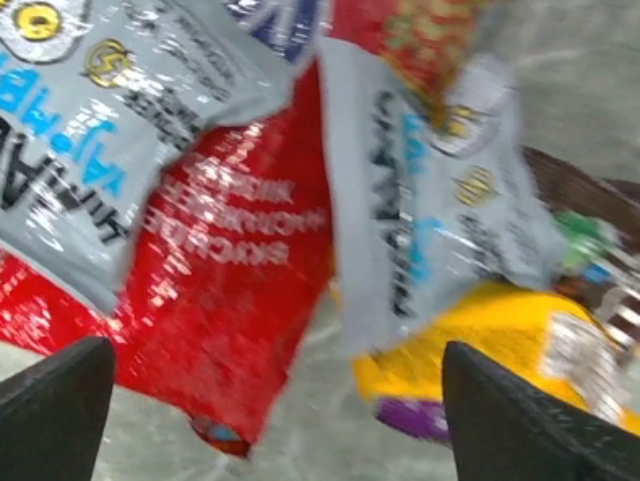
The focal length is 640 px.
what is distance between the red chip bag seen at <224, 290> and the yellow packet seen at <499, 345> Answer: 9.2 centimetres
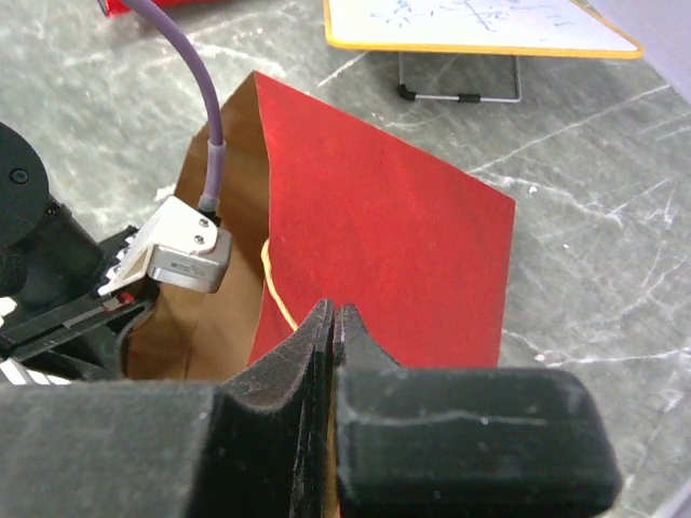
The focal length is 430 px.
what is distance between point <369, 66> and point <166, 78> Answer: 23.8 centimetres
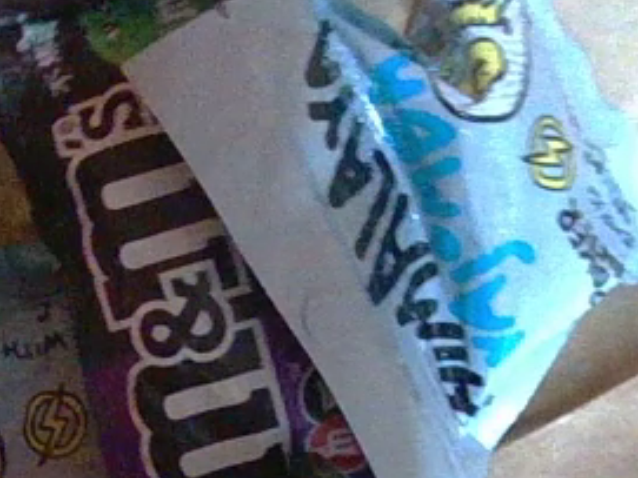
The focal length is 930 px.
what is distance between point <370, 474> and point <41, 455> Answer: 5.7 centimetres
